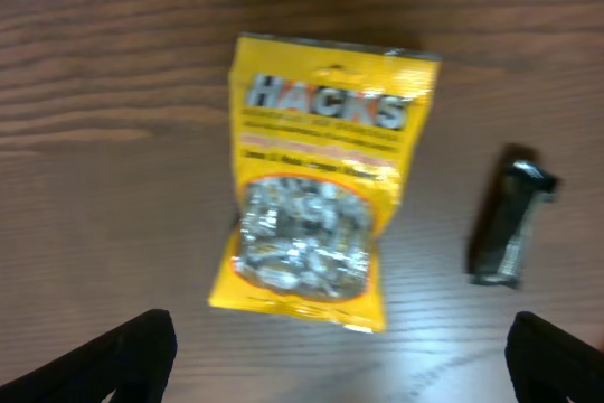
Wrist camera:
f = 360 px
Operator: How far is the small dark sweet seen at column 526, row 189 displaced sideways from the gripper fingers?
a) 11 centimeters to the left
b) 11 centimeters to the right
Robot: b
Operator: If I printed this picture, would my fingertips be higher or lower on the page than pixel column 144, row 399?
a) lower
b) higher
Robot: b
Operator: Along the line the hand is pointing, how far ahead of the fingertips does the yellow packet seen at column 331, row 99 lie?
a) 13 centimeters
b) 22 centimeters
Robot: a
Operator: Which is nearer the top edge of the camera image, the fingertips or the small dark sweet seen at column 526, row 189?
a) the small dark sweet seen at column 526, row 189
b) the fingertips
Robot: a
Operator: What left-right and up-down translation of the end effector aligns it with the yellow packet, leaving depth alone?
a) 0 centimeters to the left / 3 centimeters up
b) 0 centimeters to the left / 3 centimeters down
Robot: a
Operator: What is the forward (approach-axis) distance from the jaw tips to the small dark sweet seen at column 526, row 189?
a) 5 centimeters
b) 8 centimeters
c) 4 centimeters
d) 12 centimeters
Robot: d
